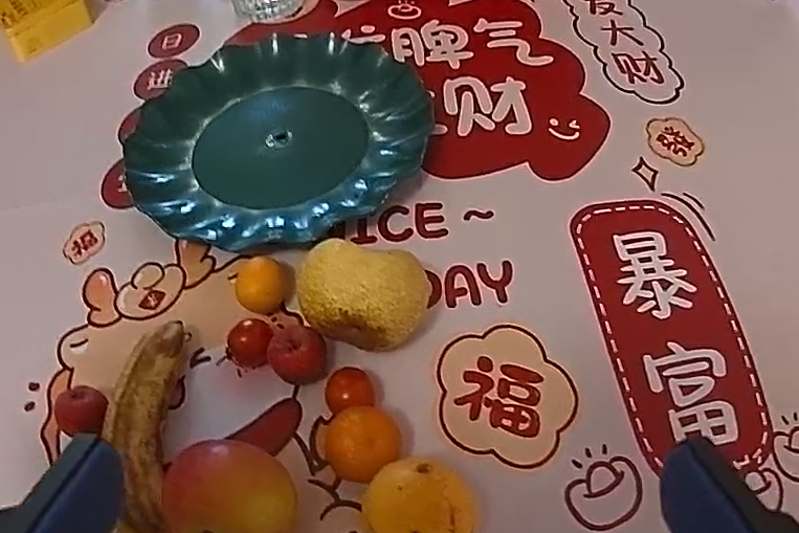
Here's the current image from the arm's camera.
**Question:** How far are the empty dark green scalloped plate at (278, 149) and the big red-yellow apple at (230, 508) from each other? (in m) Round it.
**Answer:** They're about 0.29 metres apart.

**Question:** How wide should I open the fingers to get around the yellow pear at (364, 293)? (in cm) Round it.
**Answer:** Close to 8 centimetres.

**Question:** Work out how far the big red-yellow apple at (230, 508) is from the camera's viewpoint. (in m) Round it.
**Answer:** I'd say 0.27 metres.

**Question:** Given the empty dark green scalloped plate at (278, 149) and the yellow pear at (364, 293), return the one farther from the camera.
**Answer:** The empty dark green scalloped plate lies farther out.

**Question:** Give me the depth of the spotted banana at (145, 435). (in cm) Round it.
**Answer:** Roughly 32 centimetres from the viewpoint.

